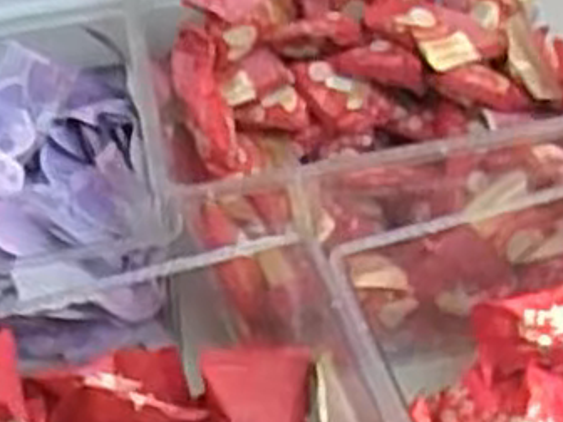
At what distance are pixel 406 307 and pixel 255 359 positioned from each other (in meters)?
0.111

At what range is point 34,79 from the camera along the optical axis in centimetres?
80.7

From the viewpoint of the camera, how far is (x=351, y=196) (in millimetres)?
781

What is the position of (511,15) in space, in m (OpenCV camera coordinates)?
(0.156, -0.132, 0.805)

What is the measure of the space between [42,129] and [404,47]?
24.9 cm

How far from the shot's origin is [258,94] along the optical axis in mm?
826

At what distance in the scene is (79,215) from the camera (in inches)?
29.77

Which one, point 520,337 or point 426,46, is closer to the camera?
point 520,337

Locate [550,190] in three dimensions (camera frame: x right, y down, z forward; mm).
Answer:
(146, -11, 643)

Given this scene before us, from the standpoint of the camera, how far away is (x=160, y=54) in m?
0.836

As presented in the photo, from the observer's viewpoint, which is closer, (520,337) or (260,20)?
(520,337)

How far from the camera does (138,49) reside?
0.836 m

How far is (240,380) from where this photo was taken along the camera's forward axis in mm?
655

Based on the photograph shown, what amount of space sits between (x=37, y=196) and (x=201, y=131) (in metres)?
0.117

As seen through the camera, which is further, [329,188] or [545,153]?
[329,188]

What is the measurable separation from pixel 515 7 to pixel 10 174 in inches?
13.90

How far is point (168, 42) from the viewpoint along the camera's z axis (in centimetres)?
82.9

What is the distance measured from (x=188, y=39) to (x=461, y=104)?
0.624ft

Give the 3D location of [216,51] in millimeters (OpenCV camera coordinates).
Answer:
(-44, -109, 825)

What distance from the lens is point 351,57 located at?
0.813 meters

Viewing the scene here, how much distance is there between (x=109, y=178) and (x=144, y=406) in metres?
0.165
